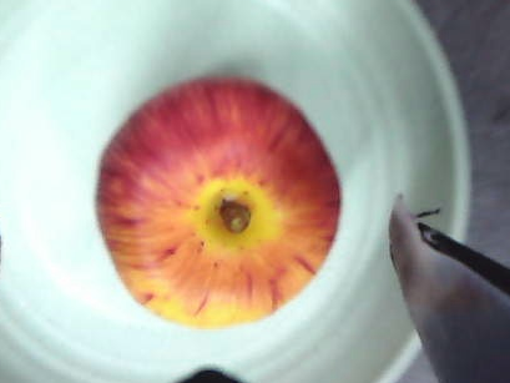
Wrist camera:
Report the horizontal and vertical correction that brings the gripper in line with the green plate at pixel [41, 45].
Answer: Left 59 mm and up 22 mm
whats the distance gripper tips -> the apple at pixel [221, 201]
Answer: 14 mm
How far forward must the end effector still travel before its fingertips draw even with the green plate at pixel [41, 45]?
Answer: 90 mm
